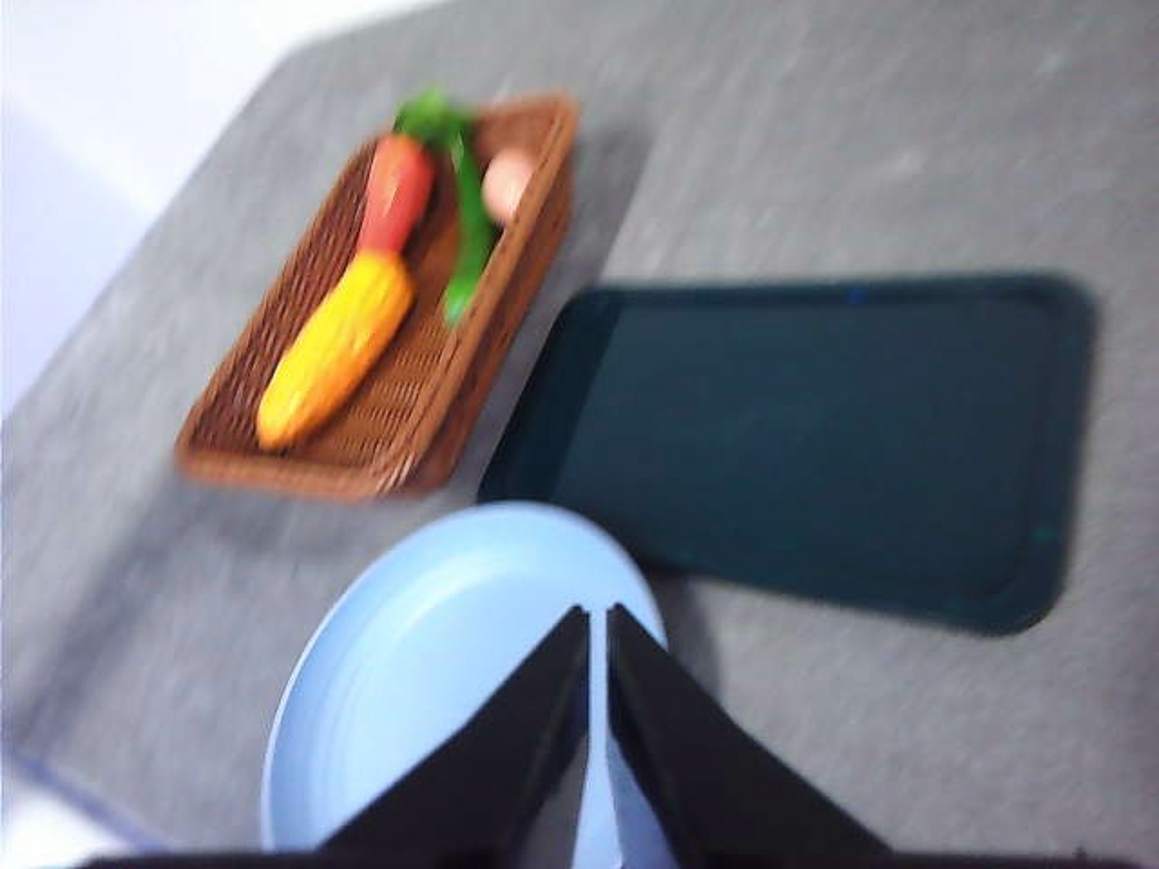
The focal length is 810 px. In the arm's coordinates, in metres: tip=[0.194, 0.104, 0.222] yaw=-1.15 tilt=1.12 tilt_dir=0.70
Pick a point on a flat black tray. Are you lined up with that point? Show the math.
Flat black tray: at (815, 437)
Going straight down, the gripper lands: below the picture
Error right in the picture ≈ 0.004 m
Error up in the picture ≈ 0.167 m
Picture right, in the arm's axes = (cos(yaw), sin(yaw)) = (cos(-1.15), sin(-1.15)) = (0.408, -0.913)
Picture up, in the arm's axes = (-sin(yaw), cos(yaw)) = (0.913, 0.408)
Move = error right × picture right + error up × picture up = 0.004 × (0.408, -0.913) + 0.167 × (0.913, 0.408) = (0.154, 0.064) m
Goal = tip + move = (0.194, 0.104) + (0.154, 0.064) = (0.348, 0.168) m
Length of the move = √(0.154² + 0.064²) = 0.167 m
Lined up (within 0.02 m)? 0.167 ≥ 0.02, so no
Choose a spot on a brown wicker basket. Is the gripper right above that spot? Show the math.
Brown wicker basket: at (388, 455)
Going straight down, the gripper lands: below the picture
Error right in the picture ≈ -0.183 m
Error up in the picture ≈ 0.181 m
Picture right, in the arm's axes = (cos(yaw), sin(yaw)) = (cos(-1.15), sin(-1.15)) = (0.408, -0.913)
Picture up, in the arm's axes = (-sin(yaw), cos(yaw)) = (0.913, 0.408)
Move = error right × picture right + error up × picture up = -0.183 × (0.408, -0.913) + 0.181 × (0.913, 0.408) = (0.091, 0.241) m
Goal = tip + move = (0.194, 0.104) + (0.091, 0.241) = (0.285, 0.345) m
Length of the move = √(0.091² + 0.241²) = 0.258 m
Lined up (within 0.02 m)? 0.258 ≥ 0.02, so no
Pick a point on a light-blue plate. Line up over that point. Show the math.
Light-blue plate: at (419, 672)
Going straight down, the gripper lands: below the picture
Error right in the picture ≈ -0.201 m
Error up in the picture ≈ 0.101 m
Picture right, in the arm's axes = (cos(yaw), sin(yaw)) = (cos(-1.15), sin(-1.15)) = (0.408, -0.913)
Picture up, in the arm's axes = (-sin(yaw), cos(yaw)) = (0.913, 0.408)
Move = error right × picture right + error up × picture up = -0.201 × (0.408, -0.913) + 0.101 × (0.913, 0.408) = (0.010, 0.225) m
Goal = tip + move = (0.194, 0.104) + (0.010, 0.225) = (0.204, 0.329) m
Length of the move = √(0.010² + 0.225²) = 0.225 m
Lined up before moving (within 0.02 m)? 0.225 ≥ 0.02, so no
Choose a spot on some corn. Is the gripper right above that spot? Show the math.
Corn: at (335, 346)
Going straight down, the gripper lands: below the picture
Error right in the picture ≈ -0.250 m
Error up in the picture ≈ 0.291 m
Picture right, in the arm's axes = (cos(yaw), sin(yaw)) = (cos(-1.15), sin(-1.15)) = (0.408, -0.913)
Picture up, in the arm's axes = (-sin(yaw), cos(yaw)) = (0.913, 0.408)
Move = error right × picture right + error up × picture up = -0.250 × (0.408, -0.913) + 0.291 × (0.913, 0.408) = (0.164, 0.347) m
Goal = tip + move = (0.194, 0.104) + (0.164, 0.347) = (0.358, 0.451) m
Length of the move = √(0.164² + 0.347²) = 0.384 m
Lined up (within 0.02 m)? 0.384 ≥ 0.02, so no
